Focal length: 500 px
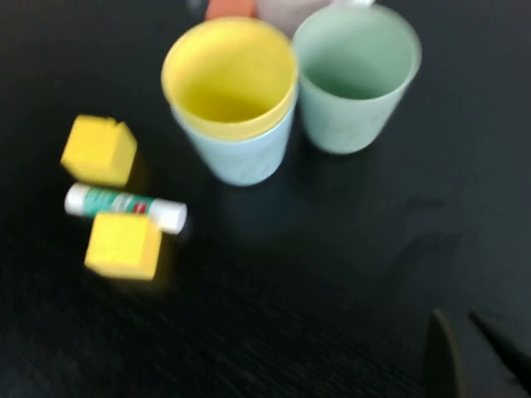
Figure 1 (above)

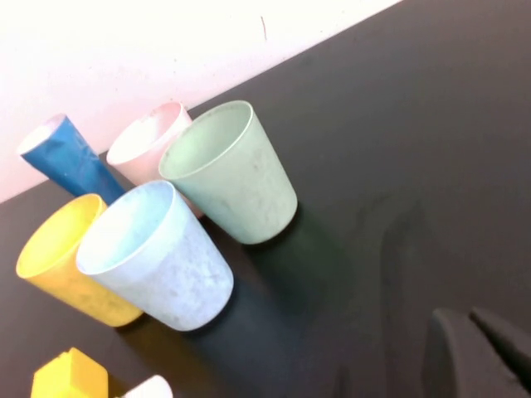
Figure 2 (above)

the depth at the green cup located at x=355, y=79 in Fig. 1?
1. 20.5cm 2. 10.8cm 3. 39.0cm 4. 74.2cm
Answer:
3
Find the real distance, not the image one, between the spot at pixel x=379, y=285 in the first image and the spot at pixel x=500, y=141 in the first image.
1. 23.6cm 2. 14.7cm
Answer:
2
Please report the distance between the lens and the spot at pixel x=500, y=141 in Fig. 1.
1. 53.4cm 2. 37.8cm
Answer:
2
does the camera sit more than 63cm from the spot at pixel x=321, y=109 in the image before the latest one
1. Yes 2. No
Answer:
2
